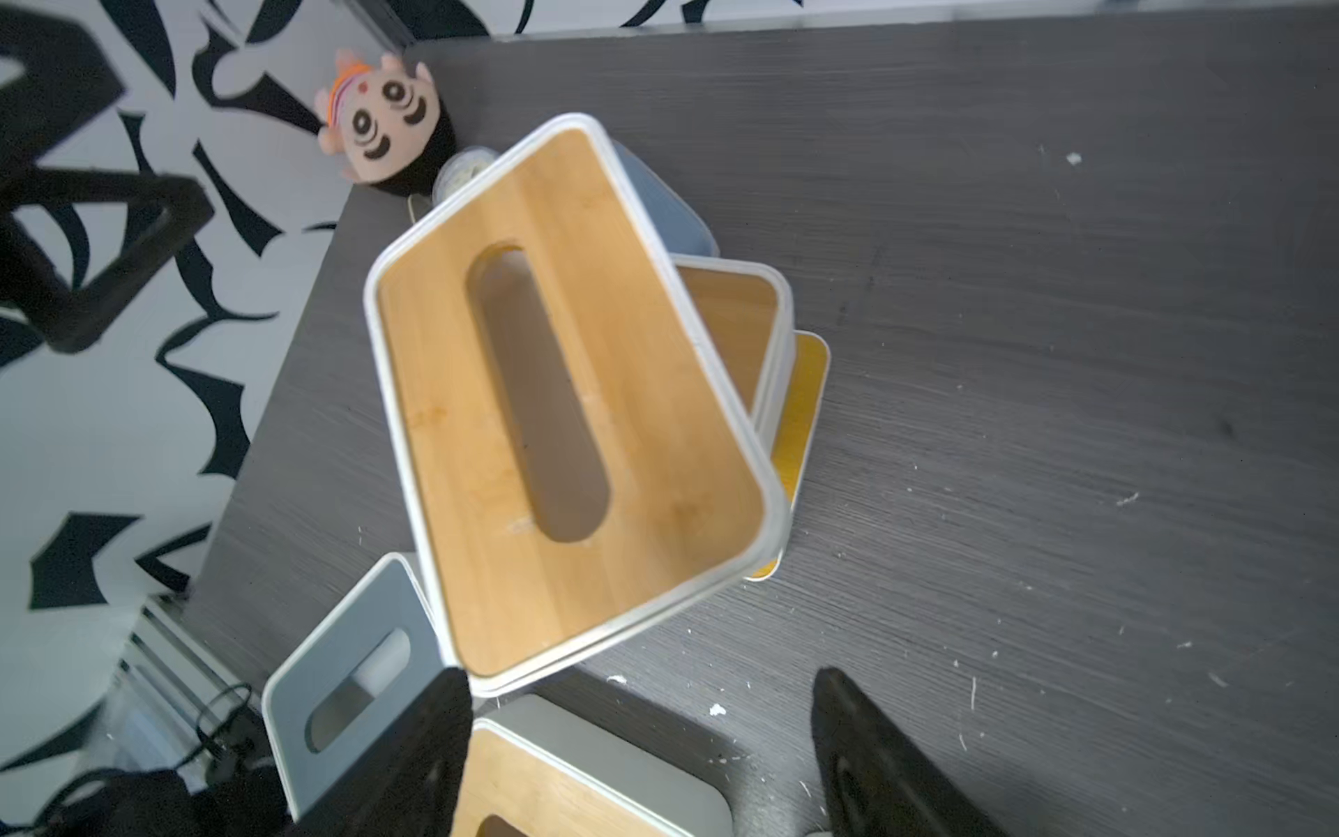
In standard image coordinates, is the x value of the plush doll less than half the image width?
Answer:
yes
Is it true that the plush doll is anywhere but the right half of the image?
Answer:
yes
